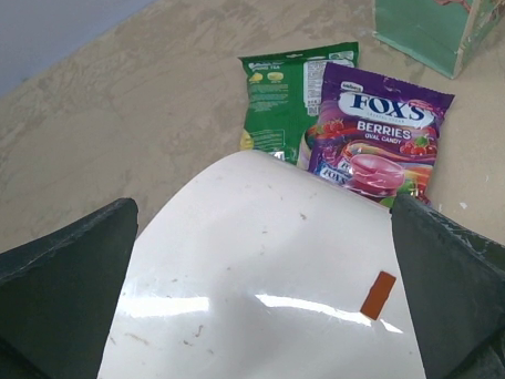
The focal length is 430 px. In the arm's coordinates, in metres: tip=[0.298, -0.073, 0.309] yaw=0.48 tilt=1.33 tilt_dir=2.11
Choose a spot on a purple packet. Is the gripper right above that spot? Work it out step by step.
Purple packet: pixel (375, 140)
Where the gripper would land: (292, 244)
Gap right in the picture ≈ 0.048 m
Gap up in the picture ≈ 0.148 m
Picture right, in the arm's axes = (cos(yaw), sin(yaw)) = (cos(0.48), sin(0.48)) = (0.887, 0.462)
Picture up, in the arm's axes = (-sin(yaw), cos(yaw)) = (-0.462, 0.887)
Move = gap right × picture right + gap up × picture up = 0.048 × (0.887, 0.462) + 0.148 × (-0.462, 0.887) = (-0.026, 0.153) m
Target = tip + move = (0.298, -0.073) + (-0.026, 0.153) = (0.272, 0.080) m
Distance to move = √((-0.026)² + 0.153²) = 0.155 m
Lined up (within 0.02 m)? 0.155 ≥ 0.02, so no
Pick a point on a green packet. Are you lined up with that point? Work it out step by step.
Green packet: pixel (285, 82)
Where the gripper would land: (292, 244)
Gap right in the picture ≈ -0.045 m
Gap up in the picture ≈ 0.234 m
Picture right, in the arm's axes = (cos(yaw), sin(yaw)) = (cos(0.48), sin(0.48)) = (0.887, 0.462)
Picture up, in the arm's axes = (-sin(yaw), cos(yaw)) = (-0.462, 0.887)
Move = gap right × picture right + gap up × picture up = -0.045 × (0.887, 0.462) + 0.234 × (-0.462, 0.887) = (-0.148, 0.187) m
Target = tip + move = (0.298, -0.073) + (-0.148, 0.187) = (0.150, 0.114) m
Distance to move = √((-0.148)² + 0.187²) = 0.238 m
Lined up (within 0.02 m)? 0.238 ≥ 0.02, so no
